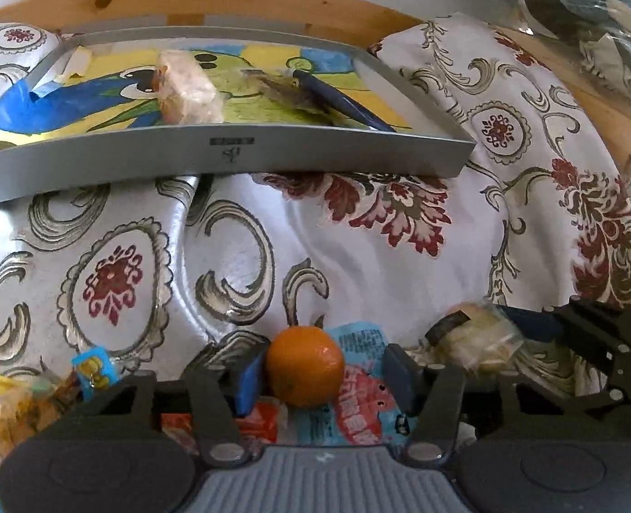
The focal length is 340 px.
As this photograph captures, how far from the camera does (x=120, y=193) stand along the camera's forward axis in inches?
7.08

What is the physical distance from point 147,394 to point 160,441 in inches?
0.86

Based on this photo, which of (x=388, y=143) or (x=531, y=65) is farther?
(x=531, y=65)

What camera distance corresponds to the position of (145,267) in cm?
14.2

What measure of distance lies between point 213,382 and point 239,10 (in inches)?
17.04

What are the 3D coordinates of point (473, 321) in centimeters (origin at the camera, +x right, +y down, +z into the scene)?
(9.2, 3.7, 17.8)

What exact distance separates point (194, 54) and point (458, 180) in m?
0.301

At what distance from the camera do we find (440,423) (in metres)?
0.066

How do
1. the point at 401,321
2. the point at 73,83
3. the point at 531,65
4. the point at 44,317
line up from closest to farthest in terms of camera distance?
the point at 44,317 → the point at 401,321 → the point at 73,83 → the point at 531,65

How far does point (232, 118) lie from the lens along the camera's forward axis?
240mm

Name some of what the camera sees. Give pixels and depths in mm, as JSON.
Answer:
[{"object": "grey tray", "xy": [214, 155], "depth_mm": 179}]

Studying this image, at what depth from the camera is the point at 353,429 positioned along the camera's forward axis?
0.453 feet

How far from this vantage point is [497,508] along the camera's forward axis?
3.8 cm

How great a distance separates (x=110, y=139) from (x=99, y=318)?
0.300 ft

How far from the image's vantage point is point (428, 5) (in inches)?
18.94

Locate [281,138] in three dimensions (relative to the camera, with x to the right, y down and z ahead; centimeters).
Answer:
(-1.9, -6.7, 18.3)

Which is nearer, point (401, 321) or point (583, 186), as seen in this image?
point (401, 321)

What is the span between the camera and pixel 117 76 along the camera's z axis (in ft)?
0.829
